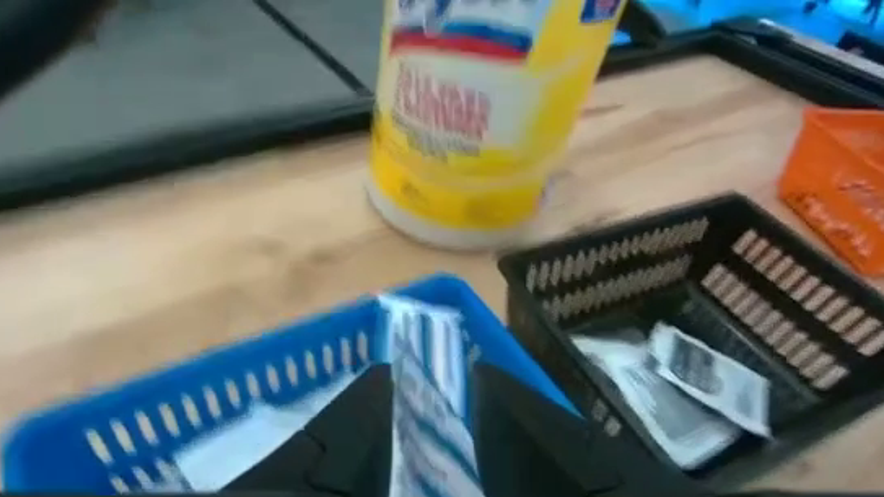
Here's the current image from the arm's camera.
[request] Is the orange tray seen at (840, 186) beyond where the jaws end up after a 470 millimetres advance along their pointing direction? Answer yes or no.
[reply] no
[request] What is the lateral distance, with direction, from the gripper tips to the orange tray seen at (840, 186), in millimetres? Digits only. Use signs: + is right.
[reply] 281
